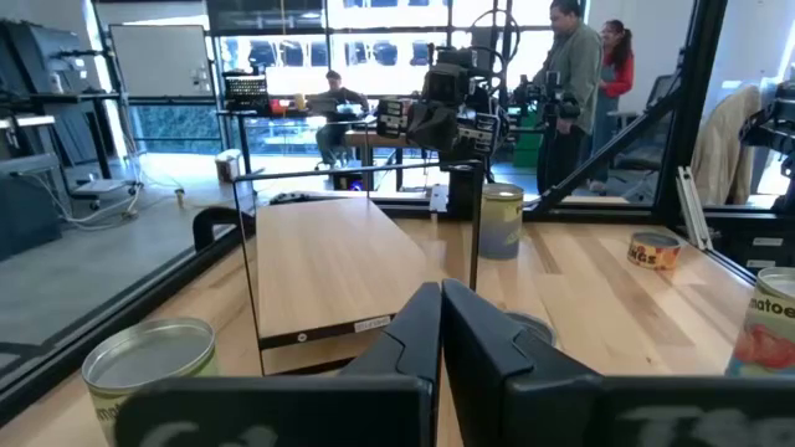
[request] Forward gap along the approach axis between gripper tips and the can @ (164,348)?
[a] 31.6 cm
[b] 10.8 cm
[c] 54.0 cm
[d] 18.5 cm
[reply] b
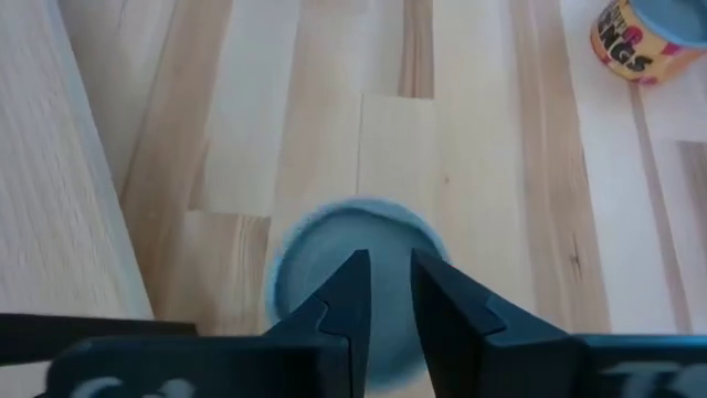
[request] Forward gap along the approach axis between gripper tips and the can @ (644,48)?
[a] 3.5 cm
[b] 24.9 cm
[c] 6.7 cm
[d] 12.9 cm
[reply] d
